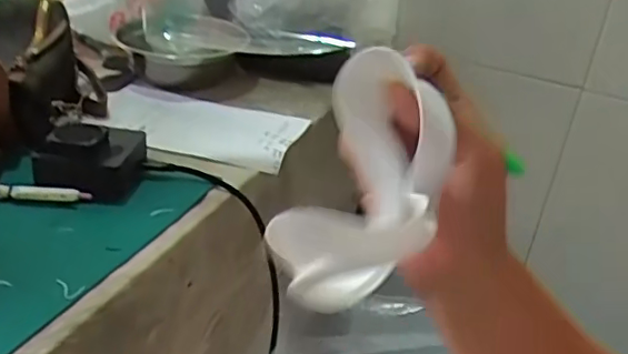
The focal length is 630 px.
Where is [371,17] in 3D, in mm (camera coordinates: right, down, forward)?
(75, -207, 820)

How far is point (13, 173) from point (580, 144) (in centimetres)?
74.1

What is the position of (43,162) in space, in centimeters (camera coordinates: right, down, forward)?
(-22.3, -1.2, 52.4)

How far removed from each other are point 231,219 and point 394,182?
0.298m

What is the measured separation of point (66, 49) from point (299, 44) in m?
0.253

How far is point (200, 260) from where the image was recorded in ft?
1.783

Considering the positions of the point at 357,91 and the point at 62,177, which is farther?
the point at 62,177

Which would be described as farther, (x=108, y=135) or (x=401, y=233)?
(x=108, y=135)

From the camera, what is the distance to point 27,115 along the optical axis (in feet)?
1.889

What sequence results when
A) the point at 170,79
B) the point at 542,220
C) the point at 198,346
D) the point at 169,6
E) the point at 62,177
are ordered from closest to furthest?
1. the point at 62,177
2. the point at 198,346
3. the point at 170,79
4. the point at 169,6
5. the point at 542,220

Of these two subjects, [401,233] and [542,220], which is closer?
[401,233]

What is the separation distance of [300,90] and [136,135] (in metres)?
0.267

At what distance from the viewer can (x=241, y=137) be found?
640 mm

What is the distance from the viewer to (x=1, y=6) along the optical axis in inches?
24.99

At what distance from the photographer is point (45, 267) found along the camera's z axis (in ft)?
1.470

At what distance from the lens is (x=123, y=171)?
533mm

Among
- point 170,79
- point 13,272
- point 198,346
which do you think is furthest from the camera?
point 170,79

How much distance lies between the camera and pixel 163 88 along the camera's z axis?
74.6cm

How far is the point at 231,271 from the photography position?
61.1cm

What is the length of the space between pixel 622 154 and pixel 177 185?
0.673 metres

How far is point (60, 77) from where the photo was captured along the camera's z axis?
0.636m

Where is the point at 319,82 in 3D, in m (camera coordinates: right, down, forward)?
(0.007, -0.119, 0.800)

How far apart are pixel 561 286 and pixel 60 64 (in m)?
0.845
